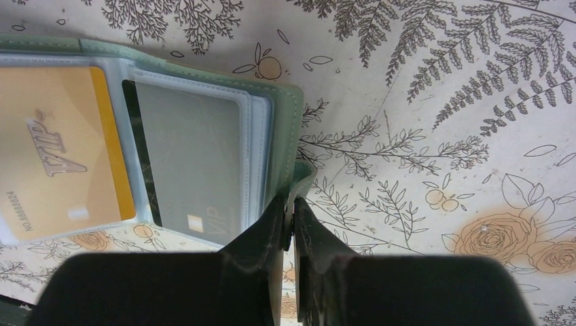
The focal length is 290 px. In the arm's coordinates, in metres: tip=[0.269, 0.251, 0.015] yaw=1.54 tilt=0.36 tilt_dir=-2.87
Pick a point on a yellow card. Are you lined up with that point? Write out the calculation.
Yellow card: at (64, 187)
Going straight down, the gripper lands at: (291, 189)
Gap right in the image ≈ -0.112 m
Gap up in the image ≈ 0.009 m
Image right, in the arm's axes = (cos(yaw), sin(yaw)) = (cos(1.54), sin(1.54)) = (0.031, 1.000)
Image up, in the arm's axes = (-sin(yaw), cos(yaw)) = (-1.000, 0.031)
Move = gap right × image right + gap up × image up = -0.112 × (0.031, 1.000) + 0.009 × (-1.000, 0.031) = (-0.012, -0.112) m
Target = tip + move = (0.269, 0.251) + (-0.012, -0.112) = (0.257, 0.139) m
Distance to move = √((-0.012)² + (-0.112)²) = 0.113 m
Lined up (within 0.02 m)? 0.113 ≥ 0.02, so no
